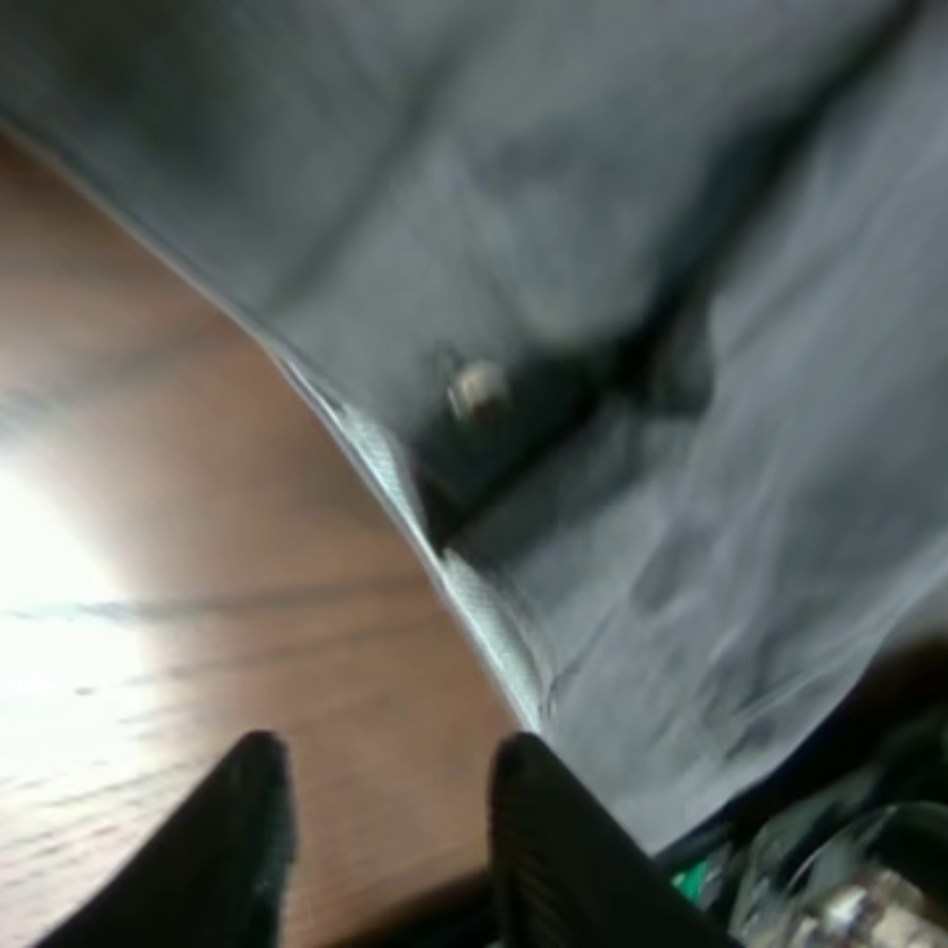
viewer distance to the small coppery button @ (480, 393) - 20.2 cm.
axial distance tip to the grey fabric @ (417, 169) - 11.2 cm.
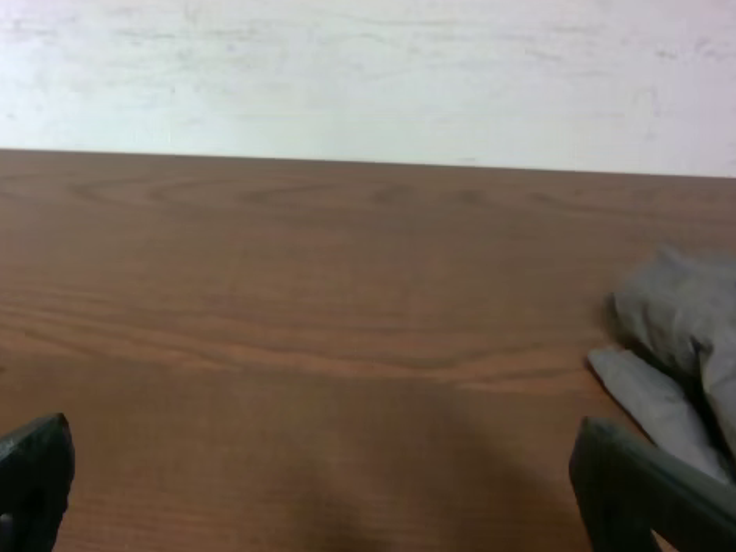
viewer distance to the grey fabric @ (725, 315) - 28.0 cm.
